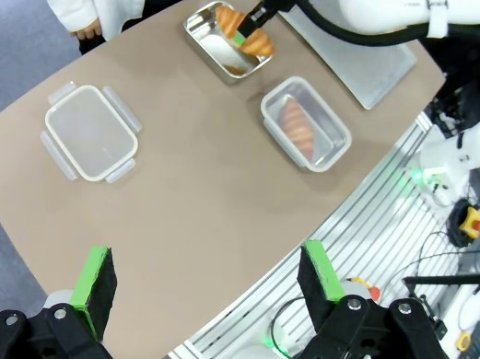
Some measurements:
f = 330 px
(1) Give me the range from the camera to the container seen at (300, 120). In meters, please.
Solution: 0.691 m
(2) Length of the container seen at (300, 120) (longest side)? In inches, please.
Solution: 7.7 in
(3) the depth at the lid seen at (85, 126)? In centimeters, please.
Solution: 61.5 cm
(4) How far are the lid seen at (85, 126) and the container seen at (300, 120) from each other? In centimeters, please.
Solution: 44.3 cm
